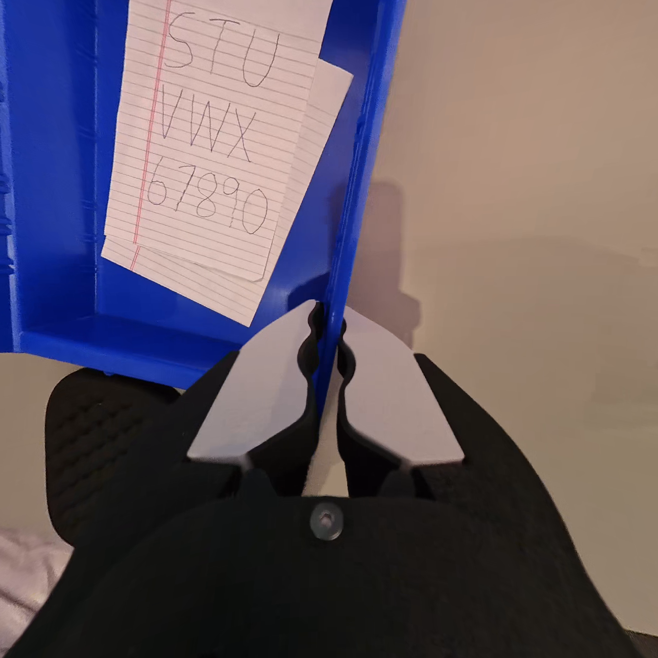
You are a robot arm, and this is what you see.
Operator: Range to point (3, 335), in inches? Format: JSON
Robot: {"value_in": 6.7}
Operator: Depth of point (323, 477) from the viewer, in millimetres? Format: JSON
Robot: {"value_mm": 237}
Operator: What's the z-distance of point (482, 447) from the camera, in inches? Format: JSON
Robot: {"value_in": 2.6}
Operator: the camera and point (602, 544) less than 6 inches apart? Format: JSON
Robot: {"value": false}
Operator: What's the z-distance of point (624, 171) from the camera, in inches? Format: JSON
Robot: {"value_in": 6.8}
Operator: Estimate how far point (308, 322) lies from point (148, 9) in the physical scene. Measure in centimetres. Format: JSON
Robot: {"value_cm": 23.8}
